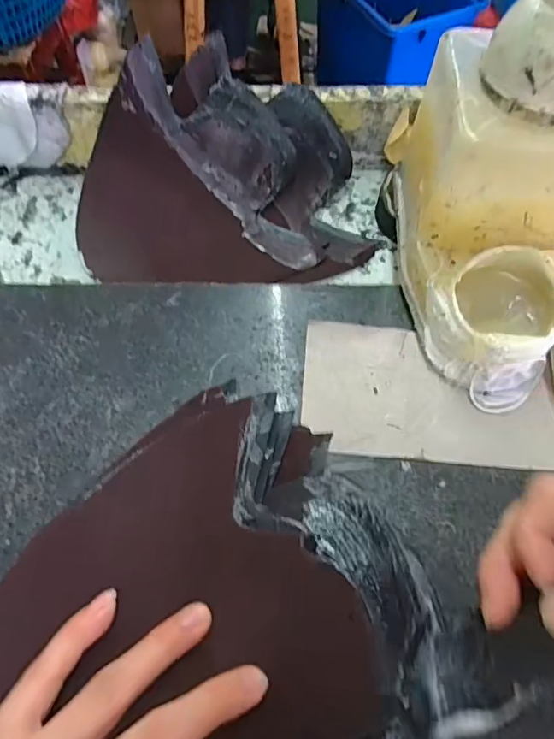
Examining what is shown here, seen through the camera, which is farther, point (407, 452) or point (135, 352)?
point (135, 352)

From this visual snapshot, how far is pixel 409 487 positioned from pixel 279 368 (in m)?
0.12

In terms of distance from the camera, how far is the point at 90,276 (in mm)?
407

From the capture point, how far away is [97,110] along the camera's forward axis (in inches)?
16.14

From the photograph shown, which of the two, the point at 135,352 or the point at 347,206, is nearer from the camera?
the point at 135,352

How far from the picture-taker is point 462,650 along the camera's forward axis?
20.0 cm

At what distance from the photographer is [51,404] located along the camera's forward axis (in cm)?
33.1

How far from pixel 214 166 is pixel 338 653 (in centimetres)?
36.3

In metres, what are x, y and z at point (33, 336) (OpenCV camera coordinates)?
(-0.172, -0.023, 0.354)

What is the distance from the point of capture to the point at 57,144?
43.6 centimetres

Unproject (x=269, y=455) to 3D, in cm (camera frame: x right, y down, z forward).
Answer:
(-0.4, 4.5, 26.2)

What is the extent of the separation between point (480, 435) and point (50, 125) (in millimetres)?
416

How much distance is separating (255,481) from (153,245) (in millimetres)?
252

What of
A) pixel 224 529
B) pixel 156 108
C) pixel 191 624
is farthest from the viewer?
pixel 156 108

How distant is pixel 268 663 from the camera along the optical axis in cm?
21.3

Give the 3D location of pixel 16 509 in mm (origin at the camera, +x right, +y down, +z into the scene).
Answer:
(-157, 84, 300)

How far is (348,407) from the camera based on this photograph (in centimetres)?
33.0

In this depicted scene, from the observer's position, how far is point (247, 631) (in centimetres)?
21.9

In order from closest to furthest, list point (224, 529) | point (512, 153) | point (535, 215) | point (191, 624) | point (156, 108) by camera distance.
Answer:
point (191, 624)
point (224, 529)
point (512, 153)
point (535, 215)
point (156, 108)

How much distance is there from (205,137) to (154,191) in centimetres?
6.1

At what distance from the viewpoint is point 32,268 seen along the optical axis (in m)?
0.41

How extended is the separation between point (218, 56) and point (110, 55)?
134.0 cm
